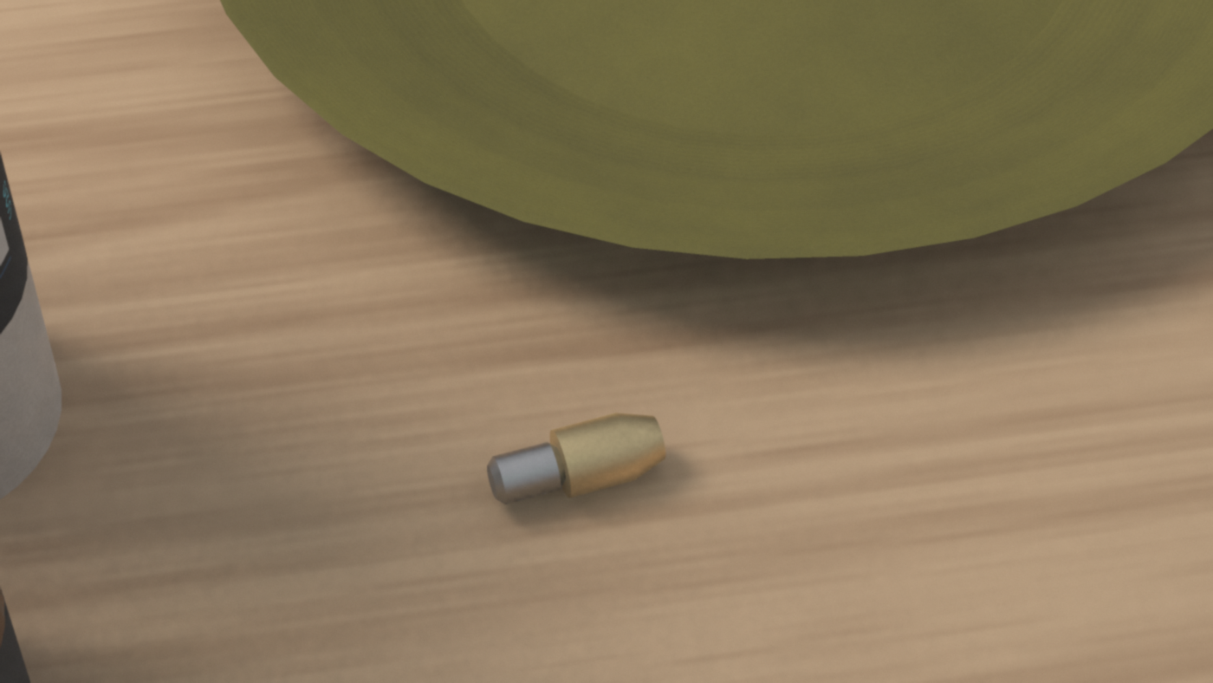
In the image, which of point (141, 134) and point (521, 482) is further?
point (141, 134)

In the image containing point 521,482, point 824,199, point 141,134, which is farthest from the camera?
point 141,134

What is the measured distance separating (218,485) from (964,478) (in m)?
0.148

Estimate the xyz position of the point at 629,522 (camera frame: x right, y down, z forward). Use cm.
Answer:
(0.4, 3.5, 52.1)

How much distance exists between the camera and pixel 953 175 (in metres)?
0.561

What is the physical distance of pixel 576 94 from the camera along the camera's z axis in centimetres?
59.3

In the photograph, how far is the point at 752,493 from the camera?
526 millimetres

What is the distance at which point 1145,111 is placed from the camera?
56.7 centimetres

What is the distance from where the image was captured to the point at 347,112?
56.2 cm

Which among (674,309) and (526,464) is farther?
(674,309)

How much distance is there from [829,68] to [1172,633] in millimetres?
160

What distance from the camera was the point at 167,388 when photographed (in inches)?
21.45

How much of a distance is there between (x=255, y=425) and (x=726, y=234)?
10.3 cm

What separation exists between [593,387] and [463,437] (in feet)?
0.095

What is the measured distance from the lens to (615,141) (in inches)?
22.78

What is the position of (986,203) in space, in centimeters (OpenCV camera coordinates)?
(7.8, -2.8, 54.6)

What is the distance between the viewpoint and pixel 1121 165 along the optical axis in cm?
55.0
